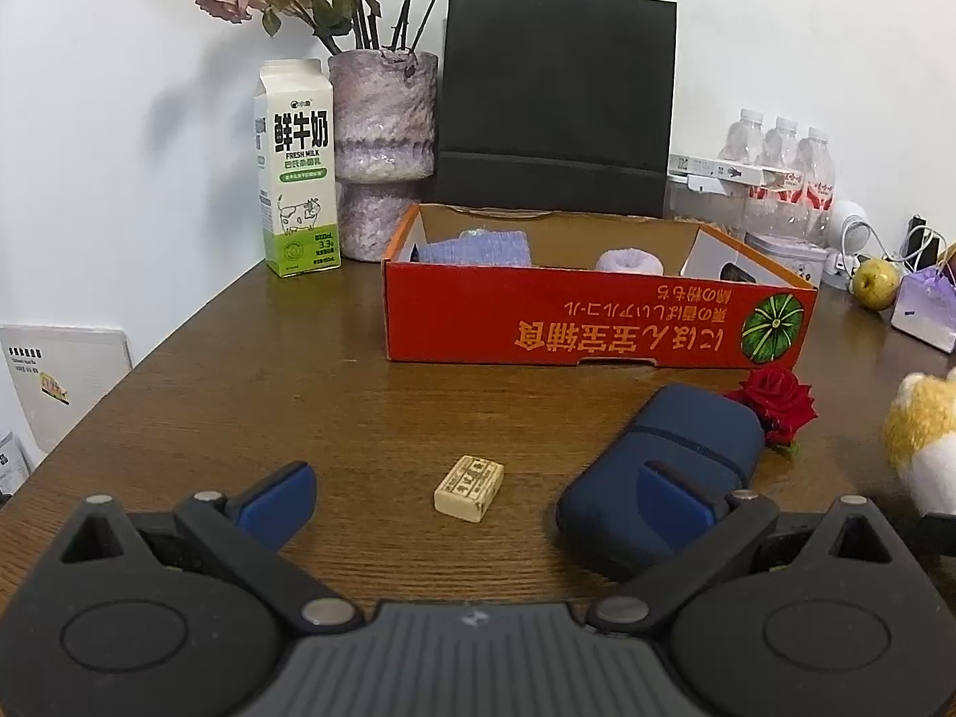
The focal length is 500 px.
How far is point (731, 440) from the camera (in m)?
0.223
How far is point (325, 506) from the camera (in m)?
0.214
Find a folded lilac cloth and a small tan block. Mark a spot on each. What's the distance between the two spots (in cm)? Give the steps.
Folded lilac cloth: at (480, 248), depth: about 42.8 cm
Small tan block: at (469, 489), depth: about 21.3 cm
Offset across the image: about 14.5 cm
Depth offset = 42.8 - 21.3 = 21.5 cm
Straight-line distance = sqrt(offset across the image^2 + depth offset^2) = sqrt(14.5^2 + 21.5^2) = 25.9 cm
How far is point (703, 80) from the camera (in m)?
0.565
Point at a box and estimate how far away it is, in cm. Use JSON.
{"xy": [597, 324], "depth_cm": 33.1}
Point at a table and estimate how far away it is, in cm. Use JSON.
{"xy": [278, 378], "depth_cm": 31.7}
